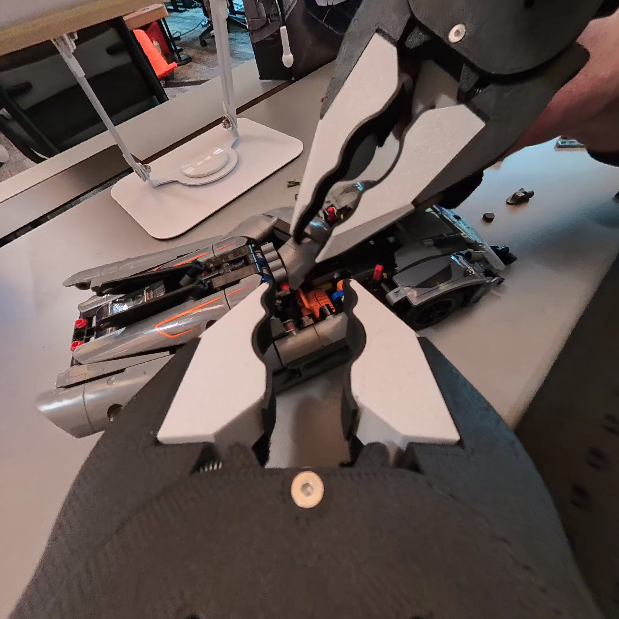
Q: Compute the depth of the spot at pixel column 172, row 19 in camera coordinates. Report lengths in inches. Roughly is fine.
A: 140 in
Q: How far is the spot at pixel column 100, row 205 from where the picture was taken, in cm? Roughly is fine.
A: 33 cm
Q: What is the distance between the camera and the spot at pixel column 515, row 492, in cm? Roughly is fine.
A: 5 cm
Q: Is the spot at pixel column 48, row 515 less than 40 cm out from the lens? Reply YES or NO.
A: YES
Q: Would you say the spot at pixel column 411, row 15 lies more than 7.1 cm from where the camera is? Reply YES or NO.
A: YES
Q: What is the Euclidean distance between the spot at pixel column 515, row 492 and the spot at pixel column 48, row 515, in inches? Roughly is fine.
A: 10 in
